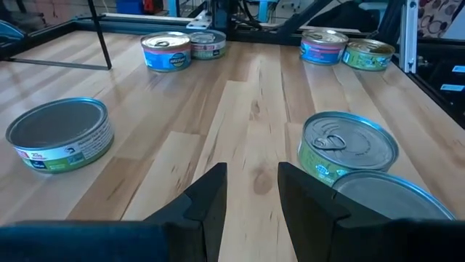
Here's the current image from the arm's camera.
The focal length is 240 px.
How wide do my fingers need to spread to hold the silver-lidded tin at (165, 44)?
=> 7.6 cm
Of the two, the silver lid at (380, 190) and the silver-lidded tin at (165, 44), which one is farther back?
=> the silver-lidded tin
